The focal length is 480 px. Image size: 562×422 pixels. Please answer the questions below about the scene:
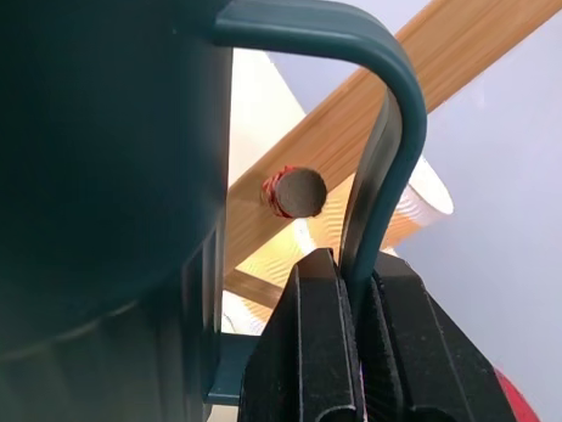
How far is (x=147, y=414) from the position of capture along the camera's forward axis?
0.276 feet

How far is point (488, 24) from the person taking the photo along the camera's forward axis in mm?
119

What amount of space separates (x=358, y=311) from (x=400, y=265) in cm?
1.1

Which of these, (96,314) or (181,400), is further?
(181,400)

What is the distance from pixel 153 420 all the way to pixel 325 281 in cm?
4.3

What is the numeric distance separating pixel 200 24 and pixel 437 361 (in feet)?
0.175

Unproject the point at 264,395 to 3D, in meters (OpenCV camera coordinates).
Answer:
(-0.002, 0.024, 0.061)

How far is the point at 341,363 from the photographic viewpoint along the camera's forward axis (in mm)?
62

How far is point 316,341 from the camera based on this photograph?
65 mm

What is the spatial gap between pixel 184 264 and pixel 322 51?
37mm

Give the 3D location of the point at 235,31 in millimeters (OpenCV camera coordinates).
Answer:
(-6, -22, 61)

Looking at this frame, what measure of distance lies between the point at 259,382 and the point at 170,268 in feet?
0.071

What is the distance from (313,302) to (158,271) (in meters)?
0.023

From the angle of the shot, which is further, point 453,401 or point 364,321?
point 364,321

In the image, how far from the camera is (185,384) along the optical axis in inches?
3.53

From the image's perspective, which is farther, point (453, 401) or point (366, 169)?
point (366, 169)

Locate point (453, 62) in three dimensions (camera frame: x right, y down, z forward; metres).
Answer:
(0.044, -0.038, 0.124)

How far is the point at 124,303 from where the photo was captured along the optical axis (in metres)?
0.068

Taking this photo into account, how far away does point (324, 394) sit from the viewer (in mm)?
58

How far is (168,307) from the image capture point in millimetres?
75

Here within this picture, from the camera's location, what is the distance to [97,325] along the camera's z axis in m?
0.067
